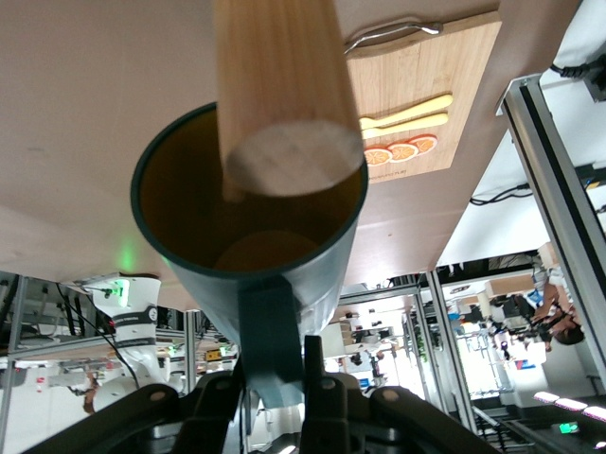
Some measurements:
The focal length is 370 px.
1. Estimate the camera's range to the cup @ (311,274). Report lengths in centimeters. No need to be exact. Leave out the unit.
11
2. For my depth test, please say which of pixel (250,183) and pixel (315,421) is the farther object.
pixel (315,421)
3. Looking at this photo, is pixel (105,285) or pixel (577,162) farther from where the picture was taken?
pixel (105,285)
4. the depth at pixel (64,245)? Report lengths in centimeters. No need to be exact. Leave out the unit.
82
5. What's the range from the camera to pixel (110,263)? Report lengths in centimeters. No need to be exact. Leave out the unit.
97
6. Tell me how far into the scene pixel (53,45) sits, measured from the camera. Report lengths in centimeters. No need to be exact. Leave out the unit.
36
